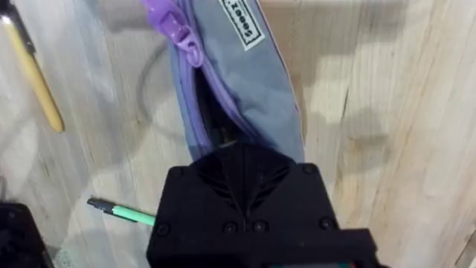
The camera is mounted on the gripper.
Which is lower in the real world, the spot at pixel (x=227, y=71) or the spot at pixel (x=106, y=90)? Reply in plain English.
The spot at pixel (x=106, y=90) is lower.
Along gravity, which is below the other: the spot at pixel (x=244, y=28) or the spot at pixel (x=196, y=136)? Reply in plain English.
The spot at pixel (x=244, y=28) is lower.
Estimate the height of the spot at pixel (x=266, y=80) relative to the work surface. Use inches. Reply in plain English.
Its height is 3.2 inches.
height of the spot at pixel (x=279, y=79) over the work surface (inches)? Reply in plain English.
It's 3.0 inches up.
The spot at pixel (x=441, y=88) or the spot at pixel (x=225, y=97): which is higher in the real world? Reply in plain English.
The spot at pixel (x=225, y=97) is higher.
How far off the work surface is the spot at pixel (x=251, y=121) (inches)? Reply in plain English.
It's 4.1 inches up.
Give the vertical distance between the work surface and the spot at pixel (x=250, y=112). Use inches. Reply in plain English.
It's 4.0 inches up.
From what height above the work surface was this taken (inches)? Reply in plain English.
It's 10.1 inches up.
